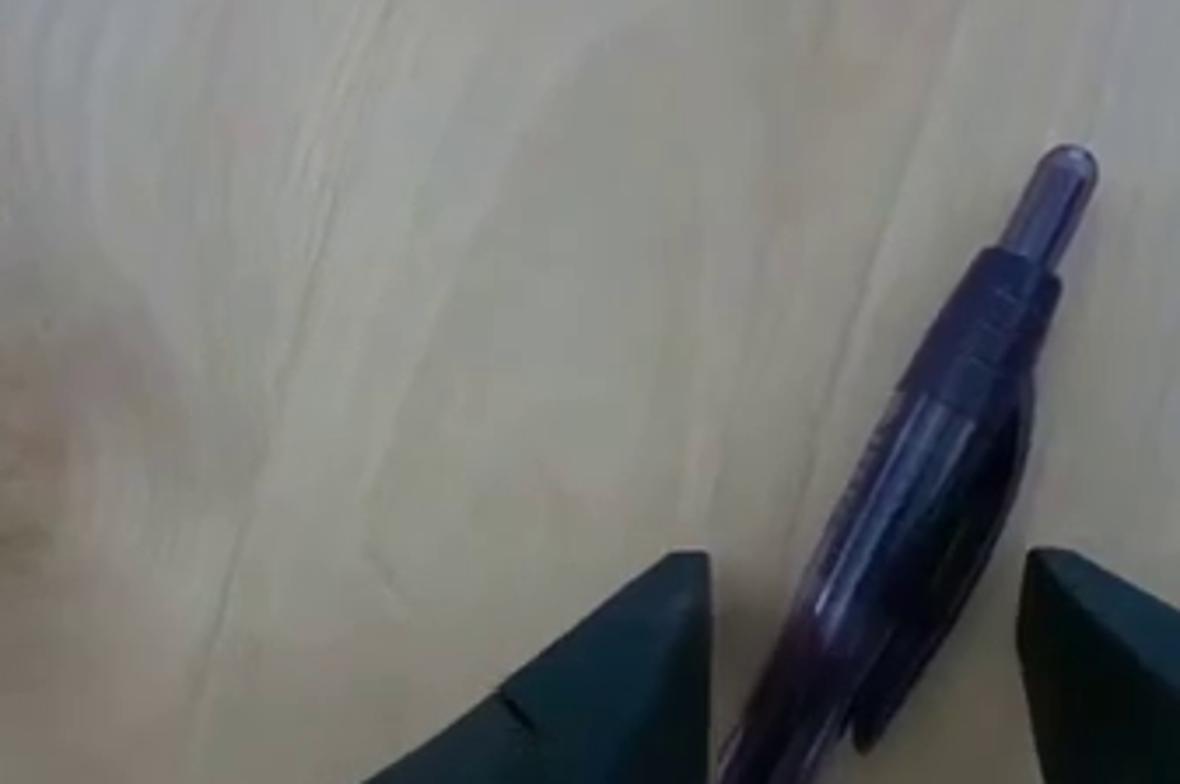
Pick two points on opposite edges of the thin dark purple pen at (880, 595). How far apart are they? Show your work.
True size ≈ 1.5 cm
Edges: (809, 560), (950, 630)
Apparent size = √((950 - 809)² + (630 - 560)²) = 157 px
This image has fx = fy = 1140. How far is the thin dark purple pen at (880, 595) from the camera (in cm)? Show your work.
Depth = focal length × true size / apparent size = 1140 × 1.5 / 157 = 10.9 cm
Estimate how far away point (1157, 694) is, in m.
0.074
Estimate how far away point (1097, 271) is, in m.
0.119
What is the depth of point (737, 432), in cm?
11.9
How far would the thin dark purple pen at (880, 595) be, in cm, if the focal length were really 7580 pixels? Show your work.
Depth = focal length × true size / apparent size = 7580 × 1.5 / 157 = 72.4 cm
